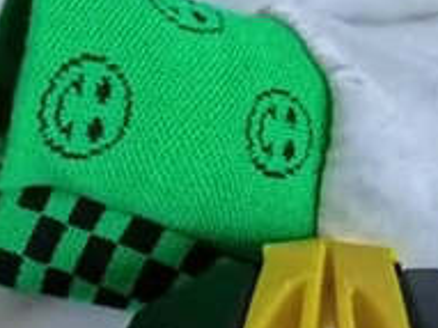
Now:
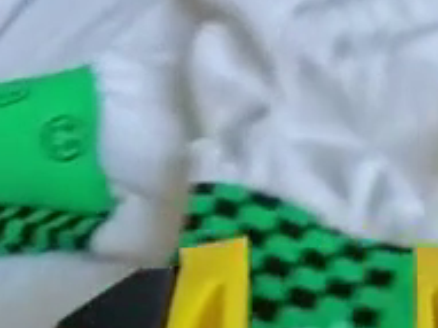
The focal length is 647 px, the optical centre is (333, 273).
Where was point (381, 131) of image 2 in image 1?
out of view
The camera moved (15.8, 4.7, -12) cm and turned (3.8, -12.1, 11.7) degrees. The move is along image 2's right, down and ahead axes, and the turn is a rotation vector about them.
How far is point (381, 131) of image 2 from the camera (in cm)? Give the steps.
Same point in image 1: out of view, so can't triangulate
Depth: about 32.0 cm
